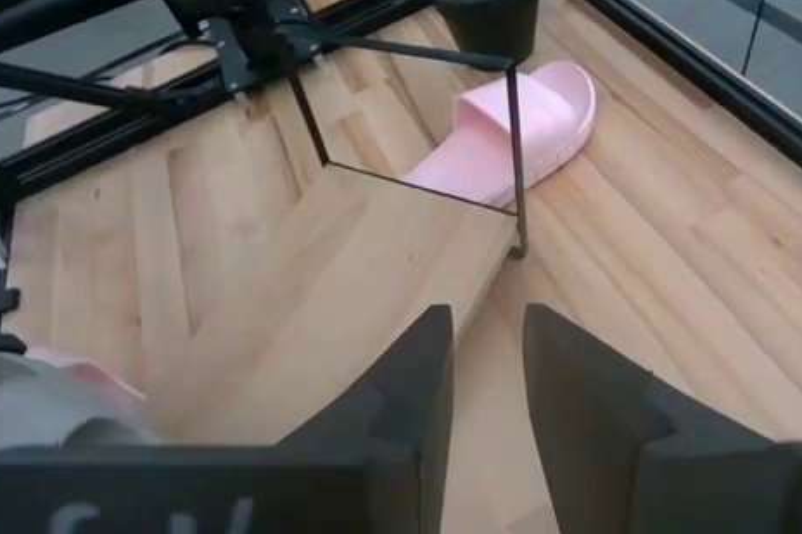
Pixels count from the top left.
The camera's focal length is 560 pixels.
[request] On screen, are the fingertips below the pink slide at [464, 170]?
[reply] yes
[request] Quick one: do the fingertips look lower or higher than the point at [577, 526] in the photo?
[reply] higher
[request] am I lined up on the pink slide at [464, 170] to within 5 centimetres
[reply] no
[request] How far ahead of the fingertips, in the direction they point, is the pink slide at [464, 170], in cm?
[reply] 39.6
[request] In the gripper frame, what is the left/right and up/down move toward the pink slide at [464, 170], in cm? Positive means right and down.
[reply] 0.8, 7.5
